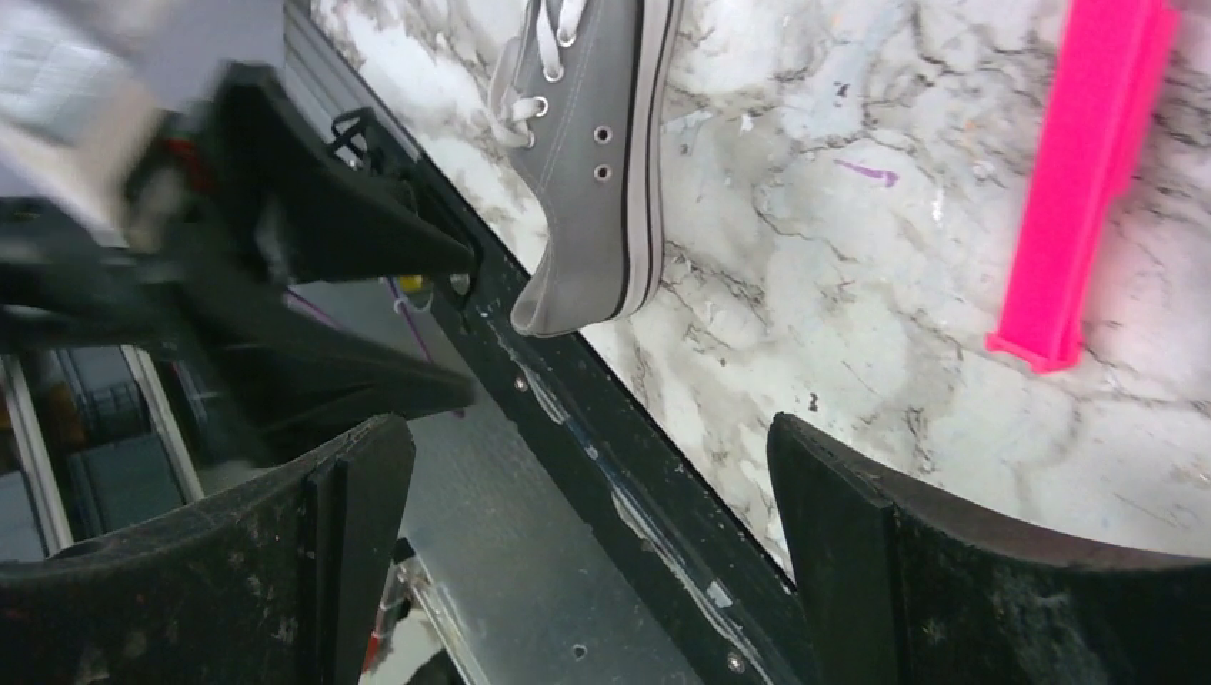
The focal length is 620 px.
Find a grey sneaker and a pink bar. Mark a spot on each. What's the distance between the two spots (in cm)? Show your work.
Grey sneaker: pixel (577, 79), depth ≈ 27.3 cm
Pink bar: pixel (1061, 213), depth ≈ 18.7 cm
Offset in the image plane ≈ 17.0 cm
Depth offset = 27.3 - 18.7 = 8.6 cm
Total distance = √(offset in the image plane² + depth offset²) = √(17.0² + 8.6²) = 19.1 cm
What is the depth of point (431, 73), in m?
0.457
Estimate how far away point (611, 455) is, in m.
0.423
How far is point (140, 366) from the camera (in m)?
2.153
